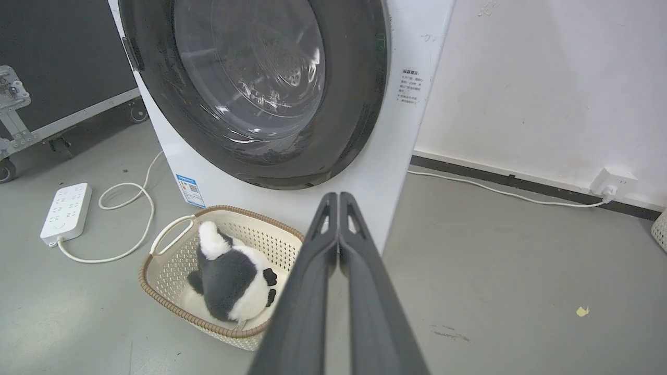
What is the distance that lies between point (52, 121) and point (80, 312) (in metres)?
0.759

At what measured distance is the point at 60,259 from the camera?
0.637 m

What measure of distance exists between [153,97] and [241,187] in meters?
0.262

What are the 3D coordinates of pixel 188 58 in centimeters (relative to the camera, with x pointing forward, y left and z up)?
(48.6, 27.8, 24.3)

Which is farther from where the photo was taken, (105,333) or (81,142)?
(81,142)

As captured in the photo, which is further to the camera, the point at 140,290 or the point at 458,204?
the point at 458,204

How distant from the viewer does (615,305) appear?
1.961 feet

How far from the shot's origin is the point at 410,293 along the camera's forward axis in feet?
2.048

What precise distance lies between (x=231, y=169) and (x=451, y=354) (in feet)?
1.982

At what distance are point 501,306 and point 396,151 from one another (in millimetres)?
491

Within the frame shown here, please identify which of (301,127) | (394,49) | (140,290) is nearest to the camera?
(394,49)

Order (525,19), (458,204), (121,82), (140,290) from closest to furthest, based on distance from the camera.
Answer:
(140,290) < (525,19) < (458,204) < (121,82)

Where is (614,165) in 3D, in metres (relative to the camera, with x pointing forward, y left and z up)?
(0.793, -0.917, 0.061)

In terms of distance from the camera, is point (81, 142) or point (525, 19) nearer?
point (525, 19)

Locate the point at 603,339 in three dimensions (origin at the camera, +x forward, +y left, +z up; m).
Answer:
(0.538, -0.611, -0.352)

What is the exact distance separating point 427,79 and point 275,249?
0.481m

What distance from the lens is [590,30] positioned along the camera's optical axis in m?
0.632

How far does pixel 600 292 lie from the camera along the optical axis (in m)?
0.628

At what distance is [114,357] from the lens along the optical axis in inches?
18.79

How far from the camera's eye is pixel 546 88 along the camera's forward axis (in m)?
0.743

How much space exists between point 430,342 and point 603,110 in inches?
32.93

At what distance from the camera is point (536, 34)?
0.679 metres

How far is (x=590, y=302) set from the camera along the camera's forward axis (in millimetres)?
608
